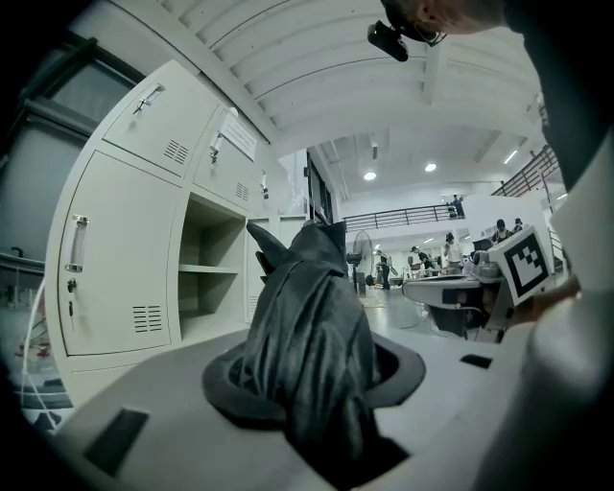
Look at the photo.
open locker position in the image = 212,279
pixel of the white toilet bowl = can't see any white toilet bowl
camera range to the surface at 247,162 (metres) = 0.6
the surface at 258,276 depth (metres) = 0.5
